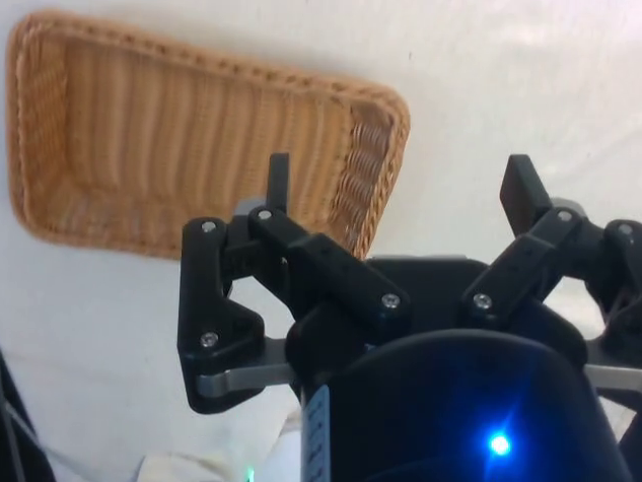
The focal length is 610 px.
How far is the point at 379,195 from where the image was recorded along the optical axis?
525 mm

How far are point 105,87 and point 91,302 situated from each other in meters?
0.252

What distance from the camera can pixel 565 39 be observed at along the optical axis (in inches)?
20.11

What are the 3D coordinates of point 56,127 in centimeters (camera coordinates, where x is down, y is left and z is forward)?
(-9.1, 21.3, 50.3)

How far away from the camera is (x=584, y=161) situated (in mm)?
589

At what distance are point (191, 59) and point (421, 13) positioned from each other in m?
0.183

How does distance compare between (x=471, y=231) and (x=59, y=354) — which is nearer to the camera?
(x=471, y=231)

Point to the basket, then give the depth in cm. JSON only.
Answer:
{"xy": [189, 149], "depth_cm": 53.8}

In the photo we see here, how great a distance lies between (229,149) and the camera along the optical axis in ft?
1.774

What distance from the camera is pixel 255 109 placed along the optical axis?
1.709ft

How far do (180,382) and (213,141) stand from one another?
336 mm

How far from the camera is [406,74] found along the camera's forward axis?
20.47 inches

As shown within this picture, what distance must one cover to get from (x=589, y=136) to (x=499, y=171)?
8.5cm

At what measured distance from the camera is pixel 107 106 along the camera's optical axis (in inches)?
20.00

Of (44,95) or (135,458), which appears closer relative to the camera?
(44,95)

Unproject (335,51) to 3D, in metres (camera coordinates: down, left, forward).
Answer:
(-0.153, -0.011, 0.502)

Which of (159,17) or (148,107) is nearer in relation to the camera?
(159,17)

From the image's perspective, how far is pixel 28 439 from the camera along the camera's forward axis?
2.584 feet
